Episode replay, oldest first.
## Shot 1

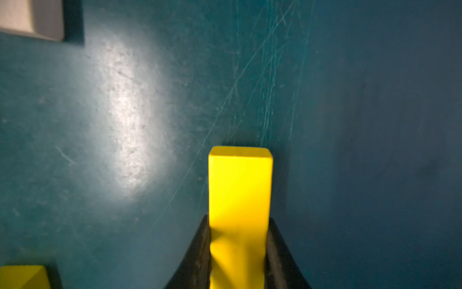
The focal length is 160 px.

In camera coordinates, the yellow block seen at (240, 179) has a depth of 7.7 centimeters.
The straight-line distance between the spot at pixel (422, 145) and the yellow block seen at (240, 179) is 10.9 centimeters.
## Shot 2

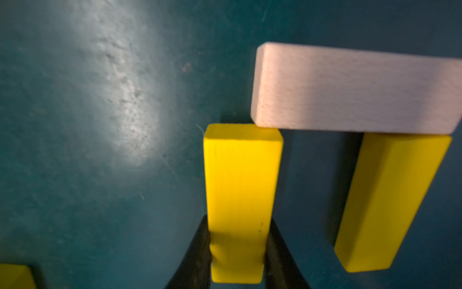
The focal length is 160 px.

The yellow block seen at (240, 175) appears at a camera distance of 6.7 centimeters.
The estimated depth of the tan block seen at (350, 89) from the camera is 6.1 centimeters.
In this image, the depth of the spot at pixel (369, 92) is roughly 6.2 centimeters.
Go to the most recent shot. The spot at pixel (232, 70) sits 7.1 centimeters from the camera.
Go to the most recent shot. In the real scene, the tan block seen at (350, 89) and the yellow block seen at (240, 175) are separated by 5.2 centimeters, point to point.
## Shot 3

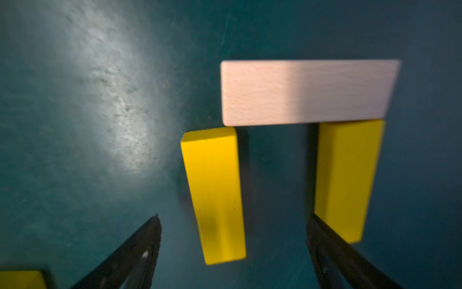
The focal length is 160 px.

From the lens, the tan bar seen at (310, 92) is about 7.9 centimeters away.
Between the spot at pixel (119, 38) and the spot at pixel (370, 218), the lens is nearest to the spot at pixel (119, 38).
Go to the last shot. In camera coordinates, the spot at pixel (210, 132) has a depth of 8.9 centimeters.
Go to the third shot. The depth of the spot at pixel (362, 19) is 8.5 centimeters.
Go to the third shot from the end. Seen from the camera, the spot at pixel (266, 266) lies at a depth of 8.9 centimeters.
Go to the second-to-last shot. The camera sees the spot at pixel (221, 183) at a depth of 6.9 centimeters.
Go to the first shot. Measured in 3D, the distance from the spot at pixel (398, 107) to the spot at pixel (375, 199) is 5.3 centimeters.
